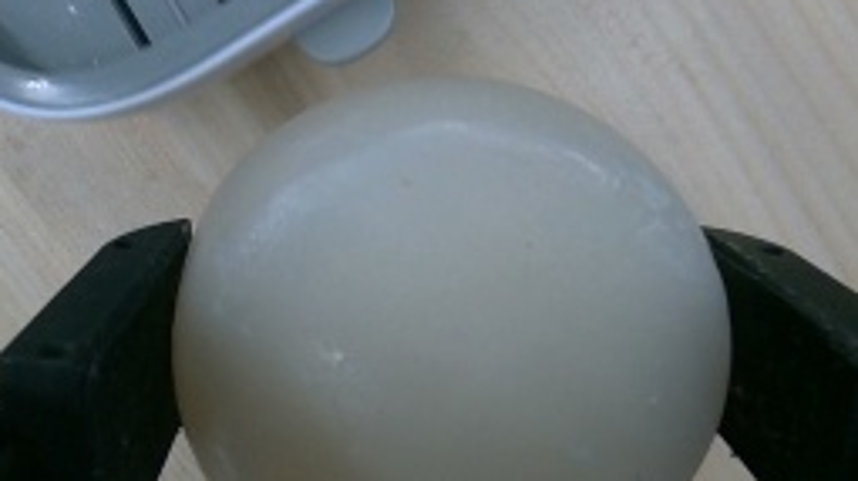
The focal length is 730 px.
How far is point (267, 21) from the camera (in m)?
0.127
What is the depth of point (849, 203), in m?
0.183
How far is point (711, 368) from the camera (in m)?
0.085
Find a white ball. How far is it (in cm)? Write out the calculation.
Location: (455, 324)
Endpoints: (176, 346), (728, 346)
Size in the image = 728 - 176 = 552 px
Physical size ~ 6.4 cm
Depth = focal length * physical size / size in the image = 730 * 6.4 / 552 = 8.5 cm
